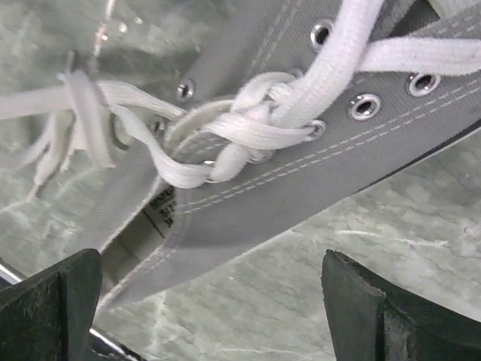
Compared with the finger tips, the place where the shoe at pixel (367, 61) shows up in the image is higher.
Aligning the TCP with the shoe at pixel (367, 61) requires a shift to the right.
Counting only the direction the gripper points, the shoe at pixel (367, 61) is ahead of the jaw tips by 1.4 centimetres.
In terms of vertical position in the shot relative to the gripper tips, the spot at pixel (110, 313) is further down.
